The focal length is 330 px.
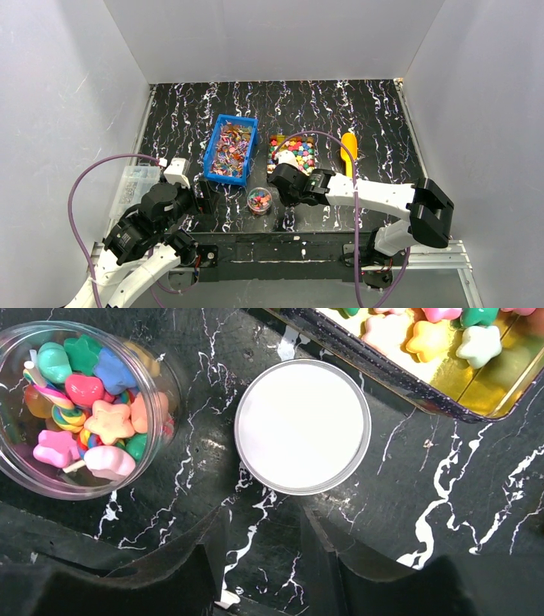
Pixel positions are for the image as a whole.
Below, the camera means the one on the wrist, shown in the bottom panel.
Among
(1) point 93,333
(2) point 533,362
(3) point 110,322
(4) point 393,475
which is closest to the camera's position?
(1) point 93,333

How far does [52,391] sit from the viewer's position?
0.157 meters

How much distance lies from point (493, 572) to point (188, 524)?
0.705 ft

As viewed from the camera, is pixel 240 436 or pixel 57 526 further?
pixel 57 526

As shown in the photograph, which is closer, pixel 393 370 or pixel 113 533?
pixel 393 370

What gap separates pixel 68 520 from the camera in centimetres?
22.6

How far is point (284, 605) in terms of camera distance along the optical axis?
0.815 ft

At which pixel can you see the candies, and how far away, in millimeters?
(93,412), 164 millimeters

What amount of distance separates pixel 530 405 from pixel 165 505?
0.255 metres

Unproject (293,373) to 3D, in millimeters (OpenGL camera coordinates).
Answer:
(13, 55, -203)

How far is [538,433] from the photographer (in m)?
0.220

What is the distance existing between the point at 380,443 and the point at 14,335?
206 millimetres

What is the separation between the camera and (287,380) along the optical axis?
0.667 feet

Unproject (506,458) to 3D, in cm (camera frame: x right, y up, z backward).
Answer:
(16.2, 0.2, -22.4)

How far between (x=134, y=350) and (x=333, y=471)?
139mm

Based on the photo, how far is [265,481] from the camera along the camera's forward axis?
213 mm

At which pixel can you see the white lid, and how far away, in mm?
(302, 425), 210 mm

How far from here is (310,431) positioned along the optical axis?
21.2cm

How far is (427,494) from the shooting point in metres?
0.229
